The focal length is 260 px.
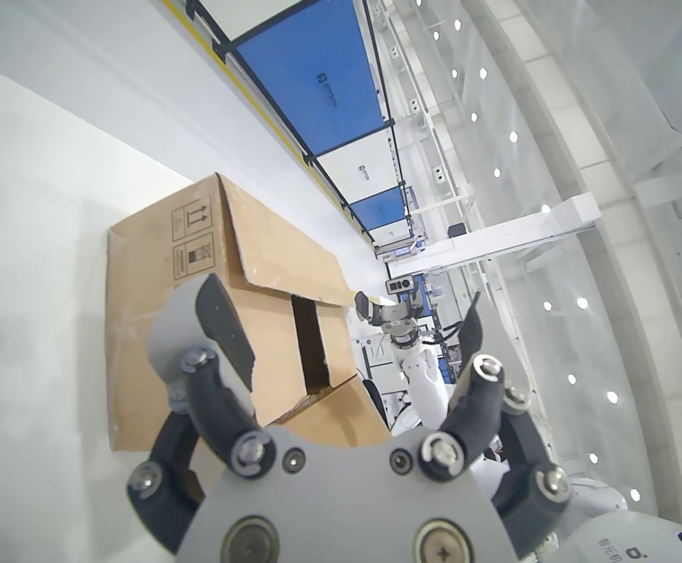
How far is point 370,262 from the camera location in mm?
5320

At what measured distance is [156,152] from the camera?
3.590 ft

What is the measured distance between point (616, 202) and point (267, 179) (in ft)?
15.935

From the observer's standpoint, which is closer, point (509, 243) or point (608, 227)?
point (608, 227)

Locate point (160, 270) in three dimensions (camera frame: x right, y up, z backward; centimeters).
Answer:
(-18.0, 1.0, -23.8)

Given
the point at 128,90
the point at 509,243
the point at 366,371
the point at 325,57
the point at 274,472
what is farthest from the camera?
the point at 509,243

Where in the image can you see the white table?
(43, 214)

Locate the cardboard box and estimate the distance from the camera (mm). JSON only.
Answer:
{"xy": [267, 267], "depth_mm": 264}

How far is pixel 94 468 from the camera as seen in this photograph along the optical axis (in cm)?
20.9

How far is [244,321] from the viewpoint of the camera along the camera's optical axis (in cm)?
22.4

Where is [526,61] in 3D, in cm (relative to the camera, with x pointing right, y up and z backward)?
(296.7, 365.6, -388.2)

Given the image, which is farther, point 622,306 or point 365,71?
point 622,306

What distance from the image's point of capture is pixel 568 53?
342.3 cm

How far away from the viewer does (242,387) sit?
0.083m

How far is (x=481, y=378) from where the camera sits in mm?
78

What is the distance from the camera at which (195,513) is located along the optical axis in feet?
0.198

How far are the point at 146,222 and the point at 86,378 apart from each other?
0.528ft

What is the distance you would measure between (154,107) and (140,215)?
4.444ft

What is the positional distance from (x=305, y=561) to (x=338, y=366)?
34.7 centimetres
